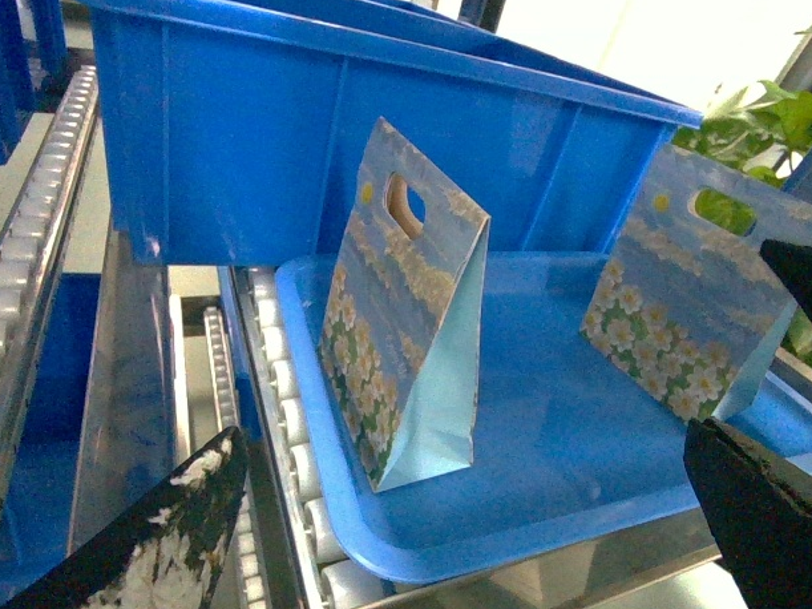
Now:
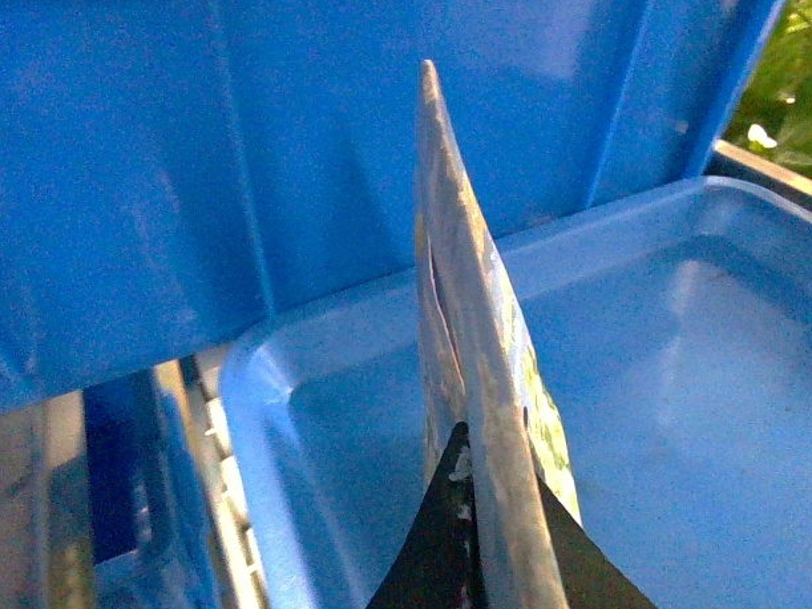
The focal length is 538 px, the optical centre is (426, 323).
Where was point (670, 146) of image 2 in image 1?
[581, 232]
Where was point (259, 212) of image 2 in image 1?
[323, 191]
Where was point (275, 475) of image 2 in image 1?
[301, 324]
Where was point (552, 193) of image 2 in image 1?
[497, 238]
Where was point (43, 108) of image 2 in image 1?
[244, 106]
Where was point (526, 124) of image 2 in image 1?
[488, 189]
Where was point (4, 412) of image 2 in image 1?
[143, 265]
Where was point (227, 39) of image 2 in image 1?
[339, 97]
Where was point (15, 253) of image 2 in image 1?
[195, 173]
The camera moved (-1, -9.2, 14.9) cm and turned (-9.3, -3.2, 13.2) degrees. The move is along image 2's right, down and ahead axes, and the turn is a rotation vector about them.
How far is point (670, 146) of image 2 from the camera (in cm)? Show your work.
Match in image 1: (581, 232)
Lens distortion: small
Corrected for the turn = (581, 232) rotated by (9.3, 3.2, -13.2) degrees = (585, 98)
Shift in x = 585 - 670 = -85 px
Pixels from centre = 585 - 426 = 159 px
Depth = (focal length * move right - pixels from centre * move ahead) / shift = (538 * (-1) - 159 * 14.9) / (-85) = (-538 - 2369.1) / (-85) = -2907.1 / (-85) = 34.2 cm
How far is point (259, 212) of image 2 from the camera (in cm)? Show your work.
Match in image 1: (323, 191)
Lens distortion: small
Corrected for the turn = (323, 191) rotated by (9.3, 3.2, -13.2) degrees = (311, 122)
Shift in y = 122 - 212 = -90 px
Pixels from centre = 122 - 323 = -201 px
Depth = (focal length * move down - pixels from centre * move ahead) / shift = (538 * (-9.2) - (-201) * 14.9) / (-90) = (-4949.6 - (-2994.9)) / (-90) = -1954.7 / (-90) = 21.7 cm
